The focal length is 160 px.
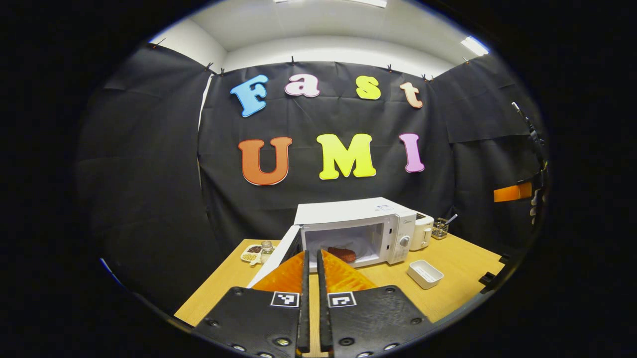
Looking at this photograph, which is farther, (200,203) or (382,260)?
(200,203)

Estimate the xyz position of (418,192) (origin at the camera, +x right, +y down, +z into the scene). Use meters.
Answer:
(0.708, 0.089, 0.931)

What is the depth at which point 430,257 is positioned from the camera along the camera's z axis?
17.38 inches

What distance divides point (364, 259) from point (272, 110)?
0.998 m

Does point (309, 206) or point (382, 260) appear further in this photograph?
point (309, 206)

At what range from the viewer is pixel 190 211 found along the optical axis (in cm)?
65.8

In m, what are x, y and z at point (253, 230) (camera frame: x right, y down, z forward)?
(-0.369, 0.329, 0.844)

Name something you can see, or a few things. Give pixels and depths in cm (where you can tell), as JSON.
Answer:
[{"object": "small white tray", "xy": [425, 273], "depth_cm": 35.6}, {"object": "white toaster", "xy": [422, 231], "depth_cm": 50.0}, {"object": "white microwave", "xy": [356, 229]}, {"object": "door", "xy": [273, 261]}]

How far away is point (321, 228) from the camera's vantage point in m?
0.432

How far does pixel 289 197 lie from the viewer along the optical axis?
87.0 cm

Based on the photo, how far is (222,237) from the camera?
0.808 m

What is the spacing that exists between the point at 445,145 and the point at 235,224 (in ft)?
5.277

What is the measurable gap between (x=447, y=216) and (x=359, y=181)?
2.721 ft

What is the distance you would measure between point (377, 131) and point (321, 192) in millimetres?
577

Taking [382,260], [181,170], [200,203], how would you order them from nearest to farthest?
[382,260], [181,170], [200,203]

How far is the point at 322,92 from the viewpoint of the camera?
35.21 inches

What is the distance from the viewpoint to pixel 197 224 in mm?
687

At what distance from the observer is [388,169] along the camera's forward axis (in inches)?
36.69
